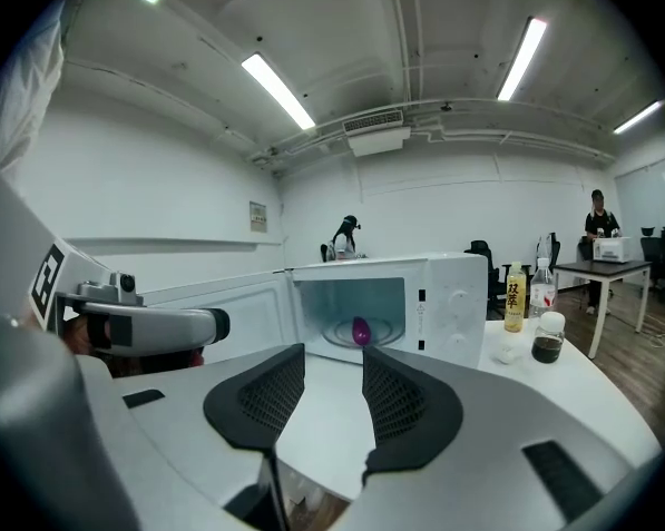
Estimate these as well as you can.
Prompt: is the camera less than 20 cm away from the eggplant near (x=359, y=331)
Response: no

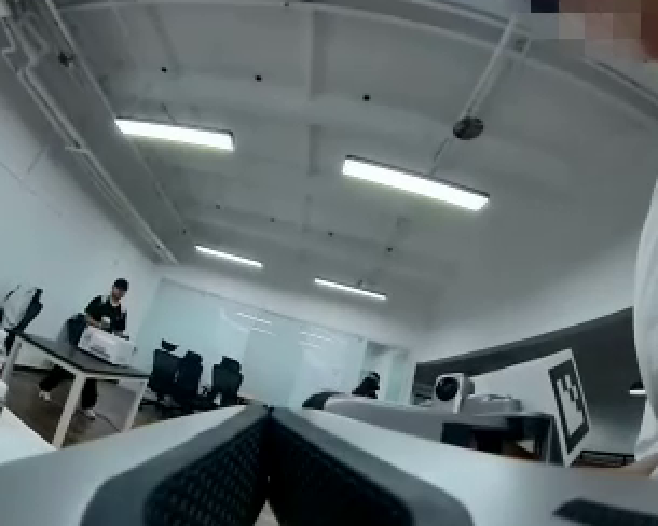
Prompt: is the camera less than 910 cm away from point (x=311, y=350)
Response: yes

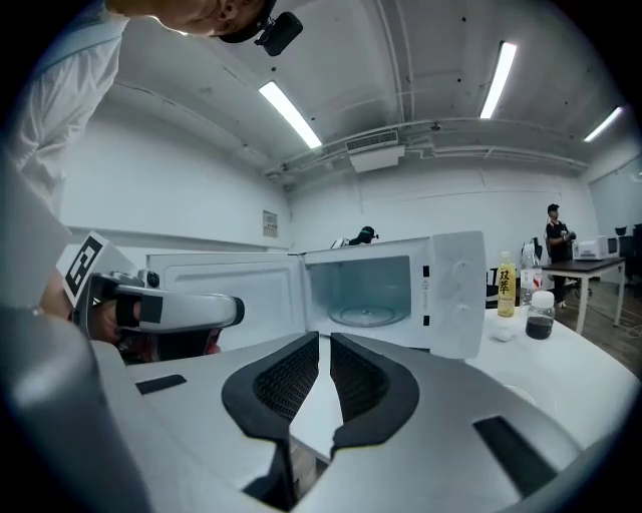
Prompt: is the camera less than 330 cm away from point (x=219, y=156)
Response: yes

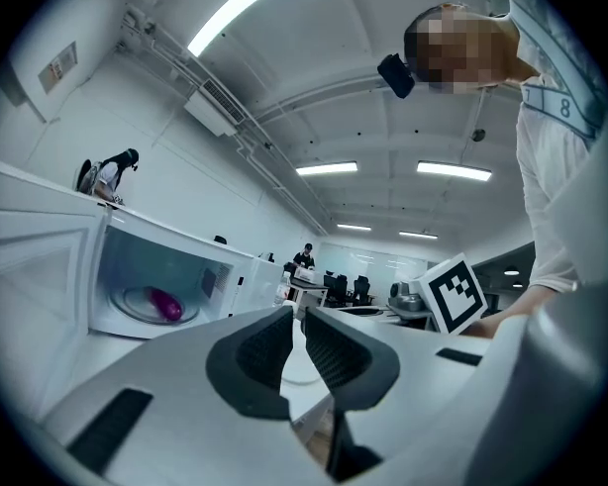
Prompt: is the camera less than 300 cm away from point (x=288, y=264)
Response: no

